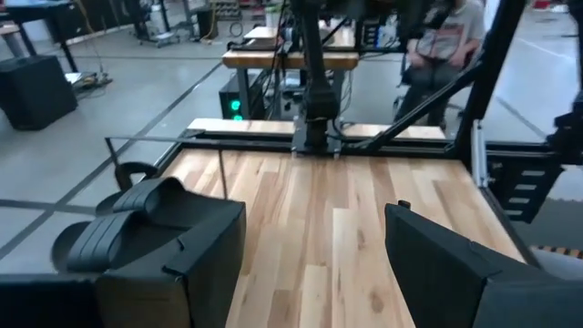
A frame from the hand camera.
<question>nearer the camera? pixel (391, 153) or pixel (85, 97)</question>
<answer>pixel (391, 153)</answer>
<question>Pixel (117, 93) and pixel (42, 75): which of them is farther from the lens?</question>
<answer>pixel (117, 93)</answer>
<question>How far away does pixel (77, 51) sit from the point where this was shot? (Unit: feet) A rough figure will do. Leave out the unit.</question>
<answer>16</answer>
